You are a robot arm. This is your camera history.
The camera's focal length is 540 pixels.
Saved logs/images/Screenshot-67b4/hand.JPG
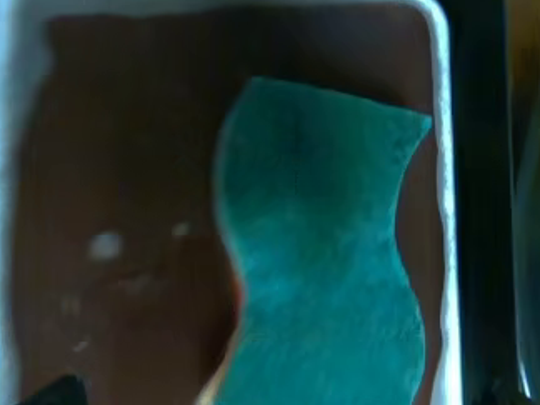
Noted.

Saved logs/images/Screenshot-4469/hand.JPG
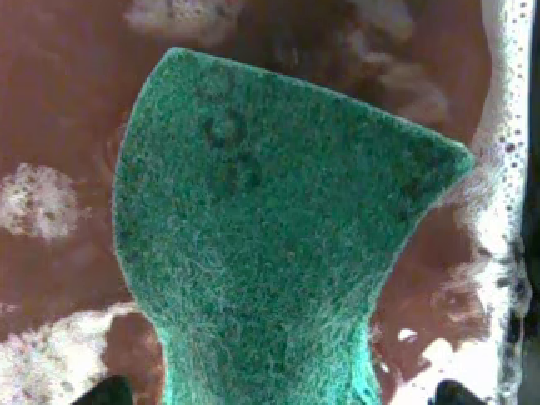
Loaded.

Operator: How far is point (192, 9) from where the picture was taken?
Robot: It's 12.4 centimetres away.
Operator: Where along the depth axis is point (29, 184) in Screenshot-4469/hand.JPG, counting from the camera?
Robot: Somewhere near 12.5 centimetres.
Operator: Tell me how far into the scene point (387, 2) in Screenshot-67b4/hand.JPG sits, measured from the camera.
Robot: Somewhere near 21.8 centimetres.
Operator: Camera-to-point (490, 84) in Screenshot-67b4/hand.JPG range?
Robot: Approximately 20.3 centimetres.
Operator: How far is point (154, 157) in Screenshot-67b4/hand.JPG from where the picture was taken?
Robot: Estimated at 20.0 centimetres.
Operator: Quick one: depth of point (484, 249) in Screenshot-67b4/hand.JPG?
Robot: Roughly 20.3 centimetres from the viewpoint.
